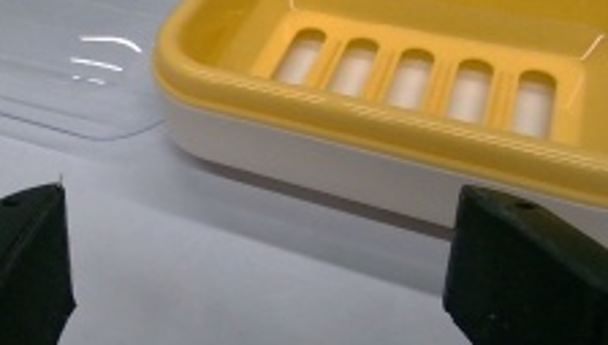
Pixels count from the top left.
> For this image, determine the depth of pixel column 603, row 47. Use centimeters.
18.9 centimeters.
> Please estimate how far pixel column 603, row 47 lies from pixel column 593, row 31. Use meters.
0.006 meters.
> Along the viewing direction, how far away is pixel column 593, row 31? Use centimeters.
19.0 centimeters.
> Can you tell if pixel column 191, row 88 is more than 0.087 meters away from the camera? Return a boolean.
True
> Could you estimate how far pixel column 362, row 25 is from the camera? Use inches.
8.0 inches.
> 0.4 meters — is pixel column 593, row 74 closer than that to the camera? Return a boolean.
True
